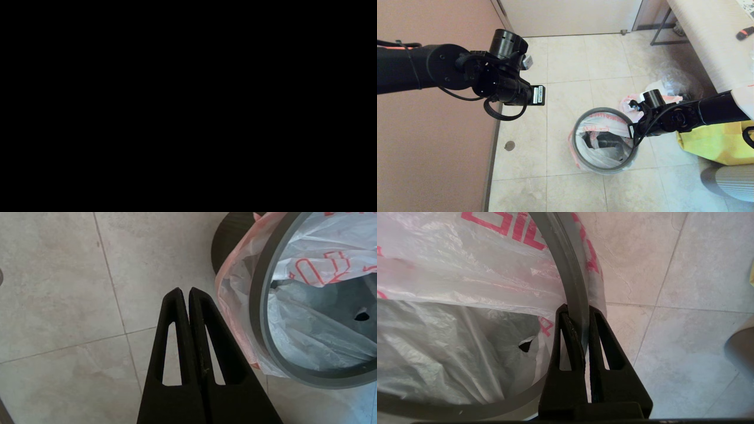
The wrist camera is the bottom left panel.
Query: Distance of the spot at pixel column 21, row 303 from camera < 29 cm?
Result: No
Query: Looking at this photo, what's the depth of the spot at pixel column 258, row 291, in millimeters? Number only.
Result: 293
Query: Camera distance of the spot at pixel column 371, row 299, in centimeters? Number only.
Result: 42.5
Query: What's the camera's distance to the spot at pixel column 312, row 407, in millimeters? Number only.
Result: 804
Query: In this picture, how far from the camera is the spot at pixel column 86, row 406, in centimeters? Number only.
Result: 65.7
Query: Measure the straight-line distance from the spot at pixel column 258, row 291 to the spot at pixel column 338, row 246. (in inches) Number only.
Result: 3.7
